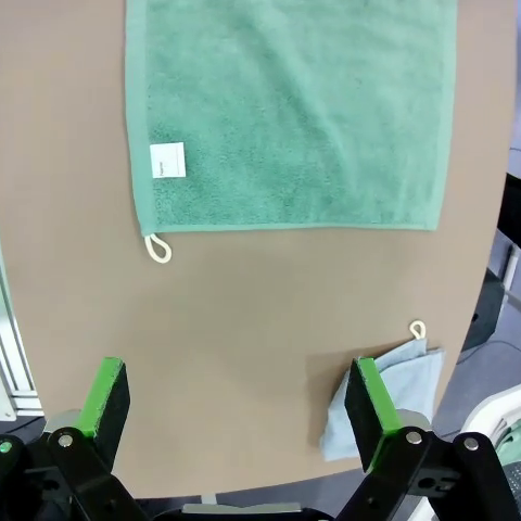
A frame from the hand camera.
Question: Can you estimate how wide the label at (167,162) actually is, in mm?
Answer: 30 mm

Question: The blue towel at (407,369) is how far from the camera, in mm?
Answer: 488 mm

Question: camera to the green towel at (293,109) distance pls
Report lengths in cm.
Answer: 34.3 cm

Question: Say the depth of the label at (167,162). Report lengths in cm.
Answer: 34.7 cm

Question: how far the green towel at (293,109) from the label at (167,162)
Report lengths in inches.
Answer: 5.0 in

